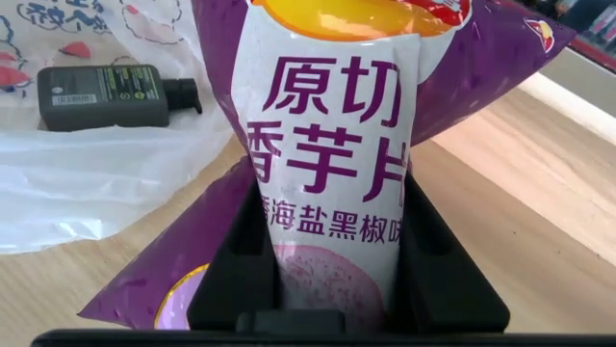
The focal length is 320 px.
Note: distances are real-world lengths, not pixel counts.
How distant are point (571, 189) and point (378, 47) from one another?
0.468 m

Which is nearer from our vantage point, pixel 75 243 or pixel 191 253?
pixel 191 253

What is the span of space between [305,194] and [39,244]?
23.5cm

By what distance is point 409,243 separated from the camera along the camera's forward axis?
0.080 metres

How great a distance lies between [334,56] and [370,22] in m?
0.013

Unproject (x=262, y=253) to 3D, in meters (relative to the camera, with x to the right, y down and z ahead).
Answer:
(-0.012, 0.021, 0.082)

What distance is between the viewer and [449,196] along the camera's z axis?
0.425 metres

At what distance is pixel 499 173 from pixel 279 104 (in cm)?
46.2

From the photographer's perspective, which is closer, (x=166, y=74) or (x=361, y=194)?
(x=361, y=194)

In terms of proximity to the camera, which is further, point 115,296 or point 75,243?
point 75,243

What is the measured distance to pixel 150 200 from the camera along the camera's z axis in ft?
0.825

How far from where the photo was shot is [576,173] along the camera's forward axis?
0.395 meters

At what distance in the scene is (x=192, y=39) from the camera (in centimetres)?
36.2

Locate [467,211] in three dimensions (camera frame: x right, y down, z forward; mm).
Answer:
(209, 52, 418)

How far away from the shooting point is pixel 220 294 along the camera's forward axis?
0.228 feet

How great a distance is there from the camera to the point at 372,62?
7.2 cm

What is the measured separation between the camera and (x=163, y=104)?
1.003 ft
